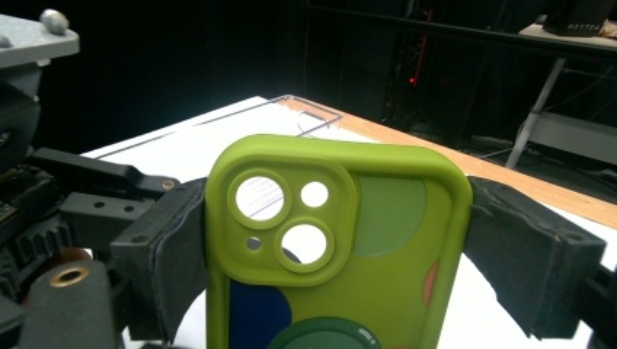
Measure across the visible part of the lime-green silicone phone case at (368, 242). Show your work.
Physical size ~ 6.9 cm
Opposite edges: (207, 242), (463, 242)
Apparent size = 463 - 207 = 256 px
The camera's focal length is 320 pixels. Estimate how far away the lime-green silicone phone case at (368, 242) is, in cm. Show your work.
Distance from the camera = focal length * physical size / apparent size = 320 * 6.9 / 256 = 8.6 cm
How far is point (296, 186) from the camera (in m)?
0.083
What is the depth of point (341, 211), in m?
0.082
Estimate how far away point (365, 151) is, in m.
0.082
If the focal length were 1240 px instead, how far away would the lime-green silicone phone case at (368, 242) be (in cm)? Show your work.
Distance from the camera = focal length * physical size / apparent size = 1240 * 6.9 / 256 = 33.4 cm
